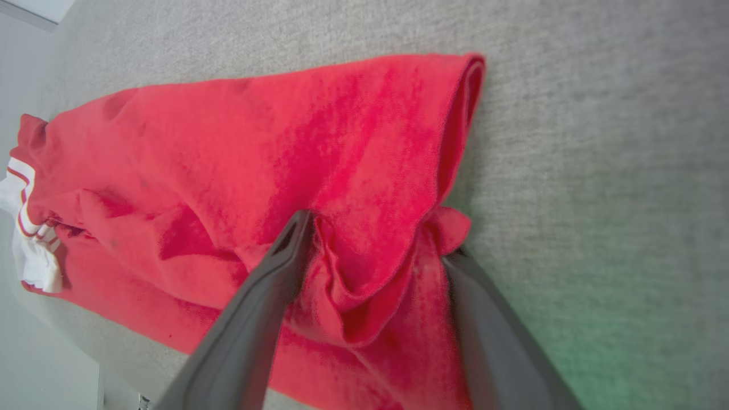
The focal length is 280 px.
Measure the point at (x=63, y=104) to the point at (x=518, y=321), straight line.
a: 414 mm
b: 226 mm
a

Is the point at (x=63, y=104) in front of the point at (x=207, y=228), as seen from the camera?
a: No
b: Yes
a

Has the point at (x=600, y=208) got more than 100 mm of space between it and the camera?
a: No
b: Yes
a

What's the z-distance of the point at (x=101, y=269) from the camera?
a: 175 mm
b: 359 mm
a

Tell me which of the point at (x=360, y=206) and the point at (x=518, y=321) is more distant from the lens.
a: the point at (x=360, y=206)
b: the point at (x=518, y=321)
a

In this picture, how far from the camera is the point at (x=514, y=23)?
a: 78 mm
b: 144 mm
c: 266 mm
a

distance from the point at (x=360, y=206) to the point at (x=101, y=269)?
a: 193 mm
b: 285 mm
a

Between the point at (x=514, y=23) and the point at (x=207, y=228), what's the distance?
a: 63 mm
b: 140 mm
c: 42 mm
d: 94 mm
b

